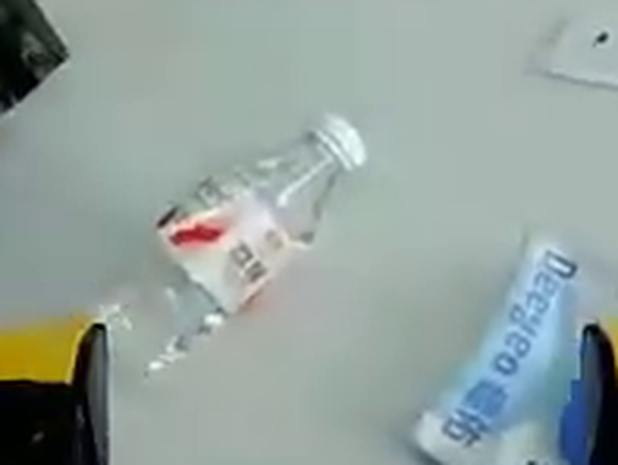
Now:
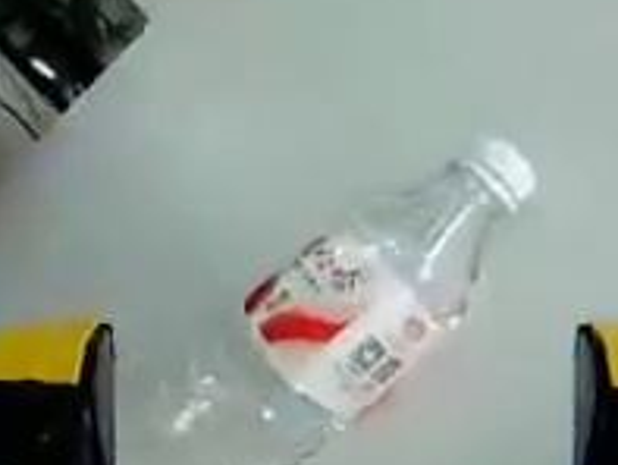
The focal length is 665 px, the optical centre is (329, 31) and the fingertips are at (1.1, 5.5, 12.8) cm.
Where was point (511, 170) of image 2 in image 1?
[347, 140]
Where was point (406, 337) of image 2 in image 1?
[268, 246]
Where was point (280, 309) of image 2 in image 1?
[182, 224]
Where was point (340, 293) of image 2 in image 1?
[222, 209]
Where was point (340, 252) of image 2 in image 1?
[224, 188]
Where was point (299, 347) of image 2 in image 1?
[194, 246]
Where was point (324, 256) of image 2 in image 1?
[212, 188]
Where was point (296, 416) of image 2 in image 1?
[192, 304]
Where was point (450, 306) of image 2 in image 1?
[301, 231]
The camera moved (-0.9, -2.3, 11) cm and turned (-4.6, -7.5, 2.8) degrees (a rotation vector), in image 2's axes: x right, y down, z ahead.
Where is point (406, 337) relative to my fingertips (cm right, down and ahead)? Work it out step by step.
In image 1: (268, 246)
Lens distortion: too large to triangulate
Estimated depth ≈ 20.3 cm
Right of the camera ≈ 2.5 cm
Down from the camera ≈ 10.2 cm
Offset = (right, down, depth) - fingertips = (2.5, 10.2, 20.3) - (1.1, 5.5, 12.8) = (1.4, 4.7, 7.5) cm
Between the fingers? no
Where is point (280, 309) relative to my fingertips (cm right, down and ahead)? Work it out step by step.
In image 1: (182, 224)
Lens distortion: large, but it has little effect on this depth
Corrected for the turn = (182, 224) rotated by (4.6, 7.5, -2.8) degrees = (281, 169)
Disparity in y = 169 - 309 = -140 px
Pixels from centre = 169 - 31 = 138 px
Depth = (focal length × move down - pixels from centre × move ahead) / disparity = (665 × (-2.3) - 138 × 11) / (-140) = (-1529.5 - 1518) / (-140) = -3047.5 / (-140) = 21.8 cm
Right of the camera ≈ -1.7 cm
Down from the camera ≈ 9.7 cm
Offset = (right, down, depth) - fingertips = (-1.7, 9.7, 21.8) - (1.1, 5.5, 12.8) = (-2.8, 4.2, 9.0) cm
Between the fingers? no
